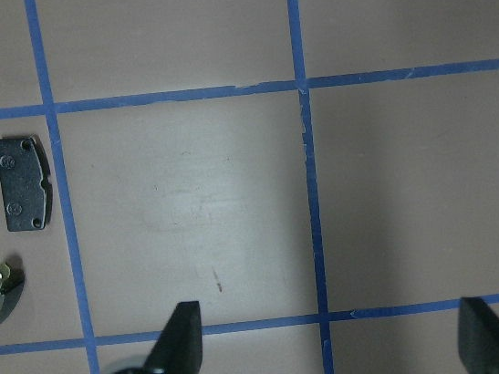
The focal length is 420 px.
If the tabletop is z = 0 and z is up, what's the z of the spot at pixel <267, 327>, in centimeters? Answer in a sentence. Its height is 0.0 cm.
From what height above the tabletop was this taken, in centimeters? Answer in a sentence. It's 40.9 cm up.
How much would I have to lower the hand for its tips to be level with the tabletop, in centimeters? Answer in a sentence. The drop is 25.9 cm.
